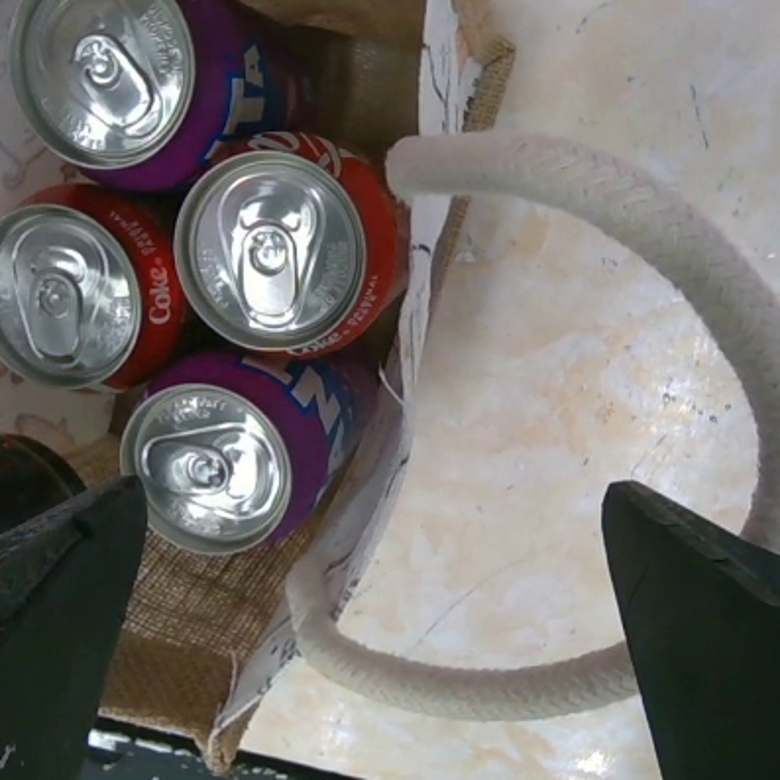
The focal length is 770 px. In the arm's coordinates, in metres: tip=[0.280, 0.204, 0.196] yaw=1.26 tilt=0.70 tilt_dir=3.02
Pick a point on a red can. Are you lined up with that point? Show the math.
Red can: at (291, 230)
Where the gripper would land if lowered straight down: (449, 357)
Error right in the picture ≈ -0.034 m
Error up in the picture ≈ 0.050 m
Picture right, in the arm's axes = (cos(yaw), sin(yaw)) = (cos(1.26), sin(1.26)) = (0.306, 0.952)
Picture up, in the arm's axes = (-sin(yaw), cos(yaw)) = (-0.952, 0.306)
Move = error right · picture right + error up · picture up = -0.034 · (0.306, 0.952) + 0.050 · (-0.952, 0.306) = (-0.058, -0.017) m
New position = tip + move = (0.280, 0.204) + (-0.058, -0.017) = (0.222, 0.187) m
Distance to move = √((-0.058)² + (-0.017)²) = 0.060 m
Lined up (within 0.02 m)? 0.060 ≥ 0.02, so no
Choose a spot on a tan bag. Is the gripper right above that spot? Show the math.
Tan bag: at (205, 647)
Where the gripper would land if lowered straight down: (449, 357)
Error right in the picture ≈ -0.060 m
Error up in the picture ≈ -0.069 m
Picture right, in the arm's axes = (cos(yaw), sin(yaw)) = (cos(1.26), sin(1.26)) = (0.306, 0.952)
Picture up, in the arm's axes = (-sin(yaw), cos(yaw)) = (-0.952, 0.306)
Move = error right · picture right + error up · picture up = -0.060 · (0.306, 0.952) + (-0.069) · (-0.952, 0.306) = (0.047, -0.078) m
New position = tip + move = (0.280, 0.204) + (0.047, -0.078) = (0.327, 0.126) m
Distance to move = √(0.047² + (-0.078)²) = 0.091 m
Lined up (within 0.02 m)? 0.091 ≥ 0.02, so no
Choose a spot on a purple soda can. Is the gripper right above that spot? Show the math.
Purple soda can: at (140, 69)
Where the gripper would land if lowered straight down: (449, 357)
Error right in the picture ≈ -0.075 m
Error up in the picture ≈ 0.093 m
Picture right, in the arm's axes = (cos(yaw), sin(yaw)) = (cos(1.26), sin(1.26)) = (0.306, 0.952)
Picture up, in the arm's axes = (-sin(yaw), cos(yaw)) = (-0.952, 0.306)
Move = error right · picture right + error up · picture up = -0.075 · (0.306, 0.952) + 0.093 · (-0.952, 0.306) = (-0.111, -0.043) m
New position = tip + move = (0.280, 0.204) + (-0.111, -0.043) = (0.169, 0.161) m
Distance to move = √((-0.111)² + (-0.043)²) = 0.119 m
Lined up (within 0.02 m)? 0.119 ≥ 0.02, so no
